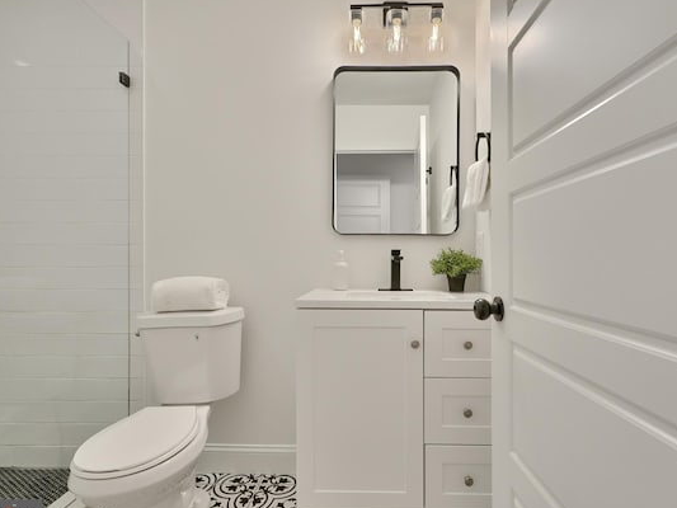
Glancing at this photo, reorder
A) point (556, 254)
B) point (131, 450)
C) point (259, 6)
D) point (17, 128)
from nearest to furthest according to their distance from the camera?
point (556, 254), point (131, 450), point (17, 128), point (259, 6)

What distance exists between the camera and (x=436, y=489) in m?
1.42

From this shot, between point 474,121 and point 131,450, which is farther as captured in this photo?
point 474,121

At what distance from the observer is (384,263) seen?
1.97m

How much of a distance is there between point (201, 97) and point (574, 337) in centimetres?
196

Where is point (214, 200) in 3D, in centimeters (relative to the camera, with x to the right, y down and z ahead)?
(-60, -26, 203)

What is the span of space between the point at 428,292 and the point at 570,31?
1.27 metres

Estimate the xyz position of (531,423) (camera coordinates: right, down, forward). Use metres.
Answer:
(0.39, 0.34, 0.80)

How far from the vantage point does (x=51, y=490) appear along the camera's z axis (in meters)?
1.62

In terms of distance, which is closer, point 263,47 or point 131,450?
point 131,450

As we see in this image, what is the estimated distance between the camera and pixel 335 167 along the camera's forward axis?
1967 mm

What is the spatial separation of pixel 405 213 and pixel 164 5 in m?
1.55

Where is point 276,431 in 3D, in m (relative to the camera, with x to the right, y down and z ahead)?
(-0.29, 0.85, 1.97)

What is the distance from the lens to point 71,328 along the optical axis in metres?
1.81

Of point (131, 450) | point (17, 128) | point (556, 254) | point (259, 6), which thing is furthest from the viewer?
point (259, 6)

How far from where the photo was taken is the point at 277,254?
199 centimetres

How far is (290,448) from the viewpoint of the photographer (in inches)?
76.9

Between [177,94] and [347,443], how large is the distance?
5.80 ft

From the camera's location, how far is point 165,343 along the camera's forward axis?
1736 millimetres

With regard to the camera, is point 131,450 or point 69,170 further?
point 69,170

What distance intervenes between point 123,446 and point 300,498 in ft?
2.02

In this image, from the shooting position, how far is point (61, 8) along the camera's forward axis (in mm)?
1839

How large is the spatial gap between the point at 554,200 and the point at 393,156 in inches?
51.7
